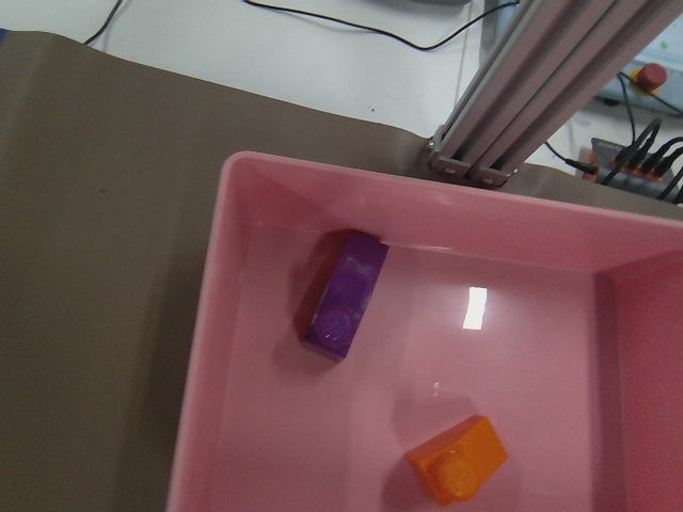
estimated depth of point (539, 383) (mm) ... 380
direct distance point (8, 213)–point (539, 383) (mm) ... 417
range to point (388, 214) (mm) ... 349
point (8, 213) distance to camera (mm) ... 364
